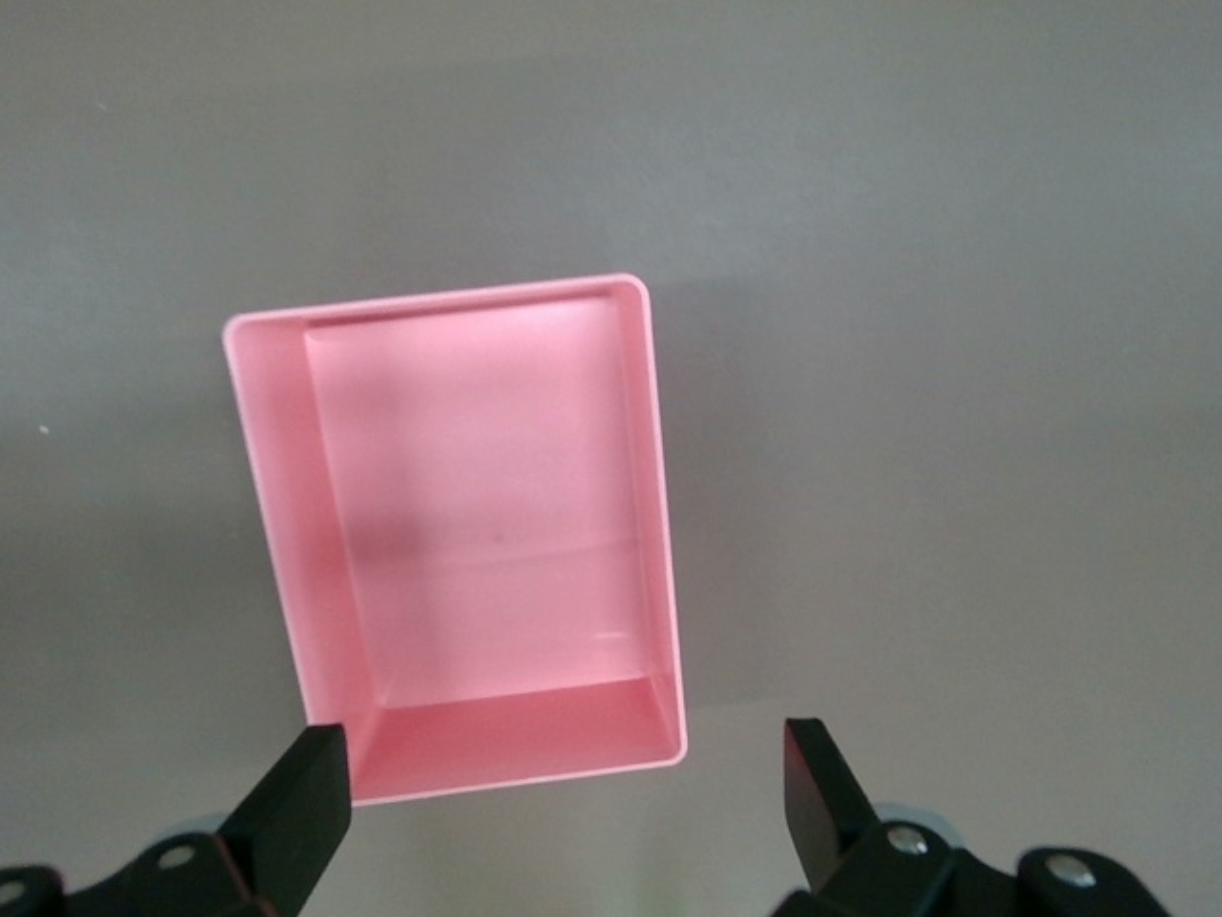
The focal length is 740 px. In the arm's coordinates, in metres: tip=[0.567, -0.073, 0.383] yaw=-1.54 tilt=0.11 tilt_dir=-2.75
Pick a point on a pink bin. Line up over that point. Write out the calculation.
Pink bin: at (455, 447)
Where the gripper would land: (575, 432)
Gap right in the image ≈ -0.086 m
Gap up in the image ≈ -0.009 m
Image right, in the arm's axes = (cos(yaw), sin(yaw)) = (cos(-1.54), sin(-1.54)) = (0.031, -1.000)
Image up, in the arm's axes = (-sin(yaw), cos(yaw)) = (1.000, 0.031)
Move = gap right × image right + gap up × image up = -0.086 × (0.031, -1.000) + (-0.009) × (1.000, 0.031) = (-0.012, 0.086) m
Target = tip + move = (0.567, -0.073) + (-0.012, 0.086) = (0.555, 0.013) m
Distance to move = √((-0.012)² + 0.086²) = 0.087 m
Lined up before moving (within 0.02 m)? 0.087 ≥ 0.02, so no
